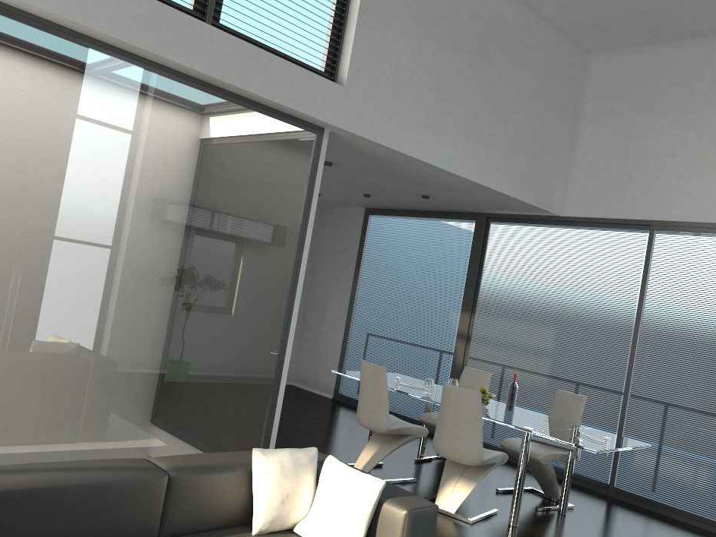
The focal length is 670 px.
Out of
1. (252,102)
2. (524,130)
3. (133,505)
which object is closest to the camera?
(133,505)

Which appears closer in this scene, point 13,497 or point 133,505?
point 13,497

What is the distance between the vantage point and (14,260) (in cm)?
364

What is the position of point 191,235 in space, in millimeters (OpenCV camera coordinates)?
(-1079, -217, 4376)

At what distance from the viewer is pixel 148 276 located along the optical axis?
13.8 ft

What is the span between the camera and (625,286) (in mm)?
6697

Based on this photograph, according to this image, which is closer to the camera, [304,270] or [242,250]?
[242,250]

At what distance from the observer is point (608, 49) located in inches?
281

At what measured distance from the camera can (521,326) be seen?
745 centimetres

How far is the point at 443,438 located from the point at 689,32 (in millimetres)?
4543

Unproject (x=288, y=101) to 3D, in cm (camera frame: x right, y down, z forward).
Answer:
(-48, -115, 462)

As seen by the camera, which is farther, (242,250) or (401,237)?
(401,237)

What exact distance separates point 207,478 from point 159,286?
1653 mm

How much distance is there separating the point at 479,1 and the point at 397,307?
4.04m

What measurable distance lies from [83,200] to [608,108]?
17.8 feet

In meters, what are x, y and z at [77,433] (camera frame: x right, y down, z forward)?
(-1.66, 0.97, 3.97)

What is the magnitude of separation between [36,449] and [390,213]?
19.7 feet

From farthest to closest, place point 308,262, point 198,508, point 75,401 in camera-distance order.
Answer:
point 308,262, point 75,401, point 198,508

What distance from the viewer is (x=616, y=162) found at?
273 inches

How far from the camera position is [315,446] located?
21.2 ft

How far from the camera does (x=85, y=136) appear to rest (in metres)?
3.84

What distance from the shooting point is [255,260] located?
4.74 metres

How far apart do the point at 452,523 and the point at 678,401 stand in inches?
105
